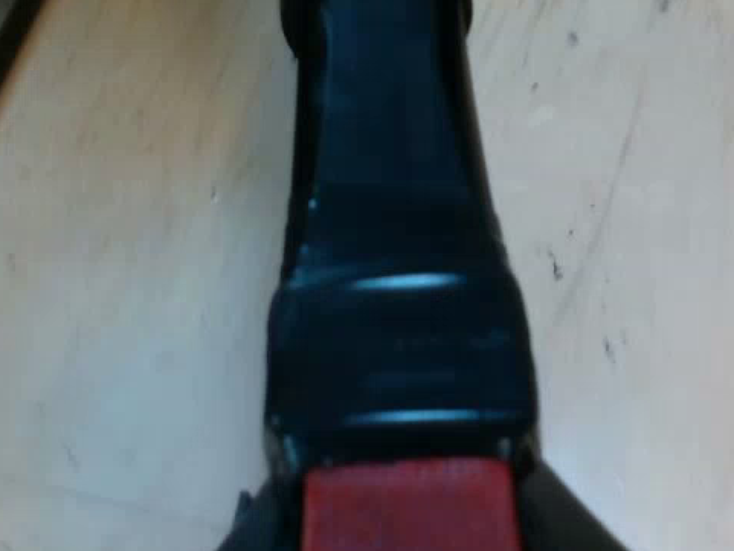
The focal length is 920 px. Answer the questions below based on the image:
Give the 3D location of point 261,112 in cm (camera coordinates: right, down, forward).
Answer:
(-3.1, -4.8, 27.6)

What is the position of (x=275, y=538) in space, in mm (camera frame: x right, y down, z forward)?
(-9, 27, 93)

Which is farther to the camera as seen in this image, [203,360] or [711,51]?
[711,51]

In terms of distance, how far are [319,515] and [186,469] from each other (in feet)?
0.520

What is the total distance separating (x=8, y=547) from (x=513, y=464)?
0.177 m

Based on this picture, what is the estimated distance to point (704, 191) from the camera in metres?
0.265

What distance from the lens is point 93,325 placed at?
0.250 metres

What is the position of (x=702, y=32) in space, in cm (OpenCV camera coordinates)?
(10.1, -7.3, 28.5)

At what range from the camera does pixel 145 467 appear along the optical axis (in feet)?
0.772

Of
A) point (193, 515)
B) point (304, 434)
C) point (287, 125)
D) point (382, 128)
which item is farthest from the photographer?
point (287, 125)

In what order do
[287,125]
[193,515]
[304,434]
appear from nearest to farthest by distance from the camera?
[304,434] < [193,515] < [287,125]

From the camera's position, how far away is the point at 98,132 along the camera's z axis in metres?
0.274

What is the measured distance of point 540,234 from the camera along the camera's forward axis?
26.0 centimetres

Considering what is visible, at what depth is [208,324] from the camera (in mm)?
250

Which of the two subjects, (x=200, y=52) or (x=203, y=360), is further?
(x=200, y=52)

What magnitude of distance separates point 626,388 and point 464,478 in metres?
0.167

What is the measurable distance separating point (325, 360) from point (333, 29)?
0.152 ft

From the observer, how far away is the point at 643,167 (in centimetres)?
26.8

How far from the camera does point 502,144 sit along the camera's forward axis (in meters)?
0.271

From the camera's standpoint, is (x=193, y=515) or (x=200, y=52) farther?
(x=200, y=52)

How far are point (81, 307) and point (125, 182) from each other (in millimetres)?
39

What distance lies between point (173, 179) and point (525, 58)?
11.0 cm

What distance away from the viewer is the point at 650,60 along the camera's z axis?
0.281 metres
